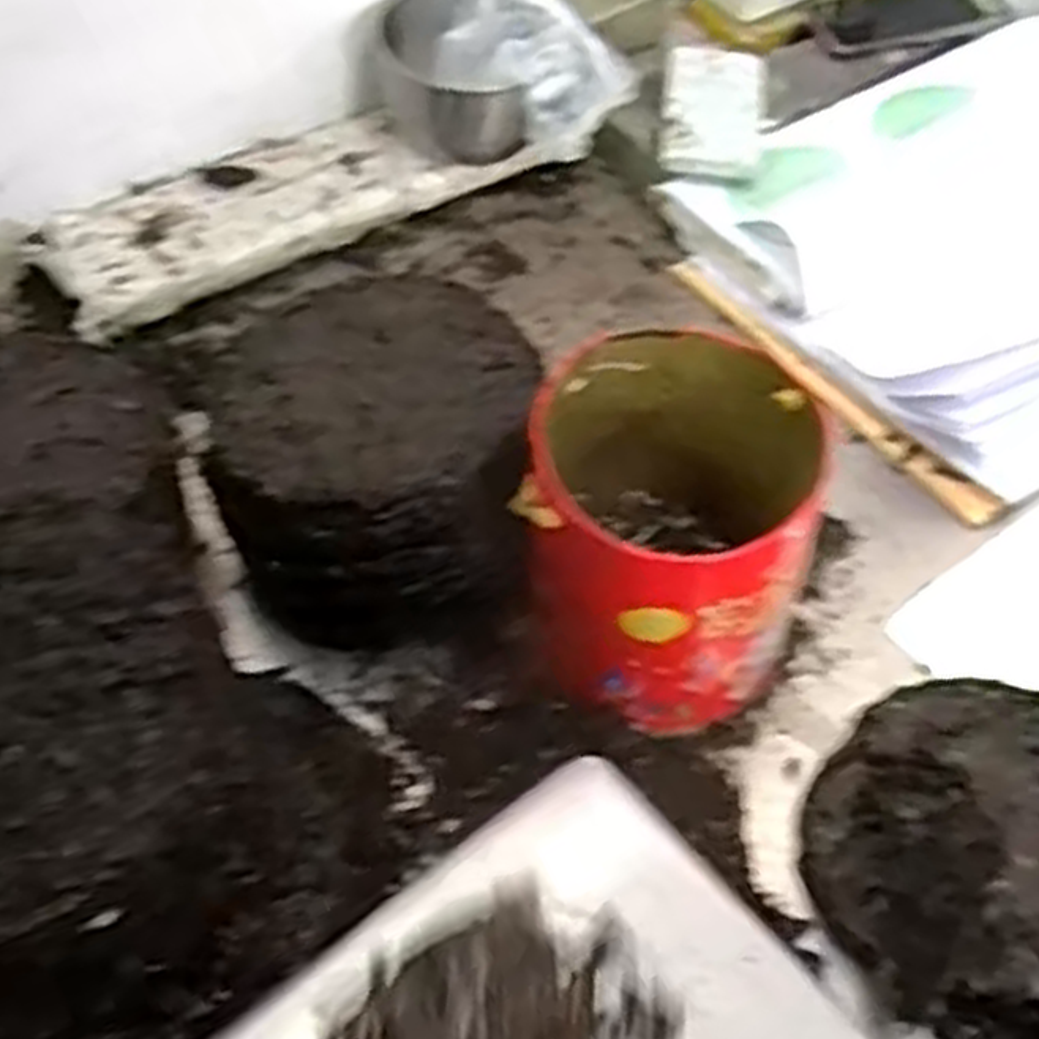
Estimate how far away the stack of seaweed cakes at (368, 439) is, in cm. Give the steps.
Edge pixels: (373, 276), (373, 646)
True size: about 23.6 cm
Size in pixels = 646 - 276 = 370 px
Focal length: about 1260 px
Depth = focal length * true size / size in pixels = 1260 * 23.6 / 370 = 80.4 cm
